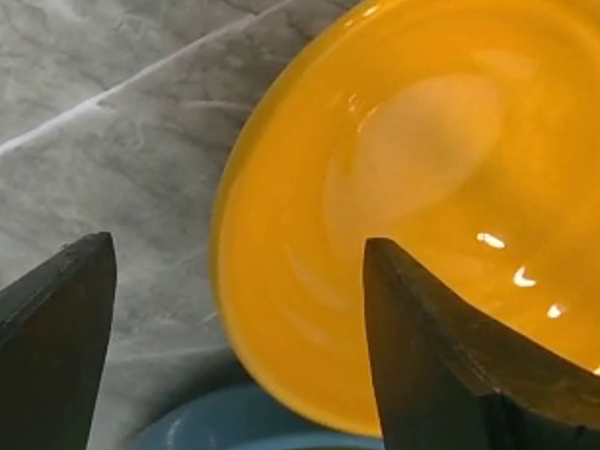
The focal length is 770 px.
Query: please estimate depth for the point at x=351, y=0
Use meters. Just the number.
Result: 0.183
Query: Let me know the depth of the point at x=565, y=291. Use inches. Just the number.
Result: 8.4
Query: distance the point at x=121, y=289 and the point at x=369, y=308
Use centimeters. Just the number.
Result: 9.8
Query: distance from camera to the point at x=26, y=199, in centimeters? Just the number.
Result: 19.2
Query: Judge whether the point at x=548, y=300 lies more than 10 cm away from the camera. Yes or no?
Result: yes
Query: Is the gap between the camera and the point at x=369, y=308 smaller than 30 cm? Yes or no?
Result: yes
